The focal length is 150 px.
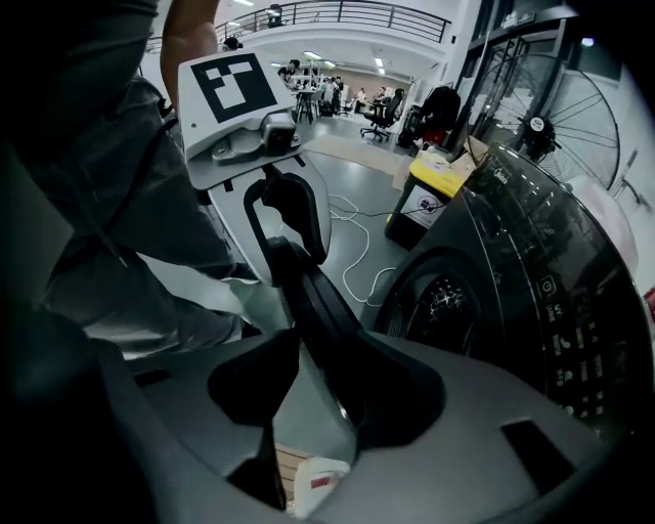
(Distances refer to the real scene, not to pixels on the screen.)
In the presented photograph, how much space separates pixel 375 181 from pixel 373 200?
1.263ft

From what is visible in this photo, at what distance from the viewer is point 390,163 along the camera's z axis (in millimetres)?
2003

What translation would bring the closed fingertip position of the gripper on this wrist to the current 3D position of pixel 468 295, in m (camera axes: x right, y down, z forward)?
(0.247, 0.011, 0.101)

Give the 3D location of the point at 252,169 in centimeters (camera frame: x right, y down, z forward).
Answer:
(-6.4, -7.5, 11.3)

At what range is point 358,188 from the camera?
146.5cm

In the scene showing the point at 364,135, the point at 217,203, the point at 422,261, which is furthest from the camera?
the point at 364,135

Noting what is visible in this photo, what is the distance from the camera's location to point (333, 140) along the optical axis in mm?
2282

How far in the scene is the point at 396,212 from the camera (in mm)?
968

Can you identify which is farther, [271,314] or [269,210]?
[269,210]

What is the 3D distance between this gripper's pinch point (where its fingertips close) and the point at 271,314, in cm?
82.0

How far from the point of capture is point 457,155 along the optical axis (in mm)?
1650

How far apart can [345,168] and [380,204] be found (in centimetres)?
72.1

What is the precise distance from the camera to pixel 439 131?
181.4 cm

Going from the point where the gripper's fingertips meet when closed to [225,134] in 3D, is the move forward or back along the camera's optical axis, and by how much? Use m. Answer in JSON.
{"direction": "back", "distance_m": 0.019}

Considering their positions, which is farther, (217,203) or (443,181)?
(443,181)

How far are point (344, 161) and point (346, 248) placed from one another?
142.6 centimetres

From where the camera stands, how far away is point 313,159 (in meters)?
1.775

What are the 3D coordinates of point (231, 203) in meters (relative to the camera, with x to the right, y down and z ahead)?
(-0.076, -0.043, 0.108)

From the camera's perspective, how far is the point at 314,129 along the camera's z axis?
262.1 centimetres

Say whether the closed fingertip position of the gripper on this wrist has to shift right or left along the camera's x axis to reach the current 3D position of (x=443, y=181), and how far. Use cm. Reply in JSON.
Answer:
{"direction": "right", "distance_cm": 64.8}

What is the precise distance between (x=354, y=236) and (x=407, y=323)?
2.424ft

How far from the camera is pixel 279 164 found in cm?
12.9

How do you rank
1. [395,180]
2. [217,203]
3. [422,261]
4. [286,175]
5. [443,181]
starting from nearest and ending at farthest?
1. [217,203]
2. [286,175]
3. [422,261]
4. [443,181]
5. [395,180]

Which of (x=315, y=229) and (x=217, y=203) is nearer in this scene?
(x=217, y=203)

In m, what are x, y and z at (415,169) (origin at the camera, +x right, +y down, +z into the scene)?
(0.487, -0.496, 0.733)

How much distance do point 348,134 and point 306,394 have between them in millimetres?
3761

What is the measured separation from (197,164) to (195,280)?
1138mm
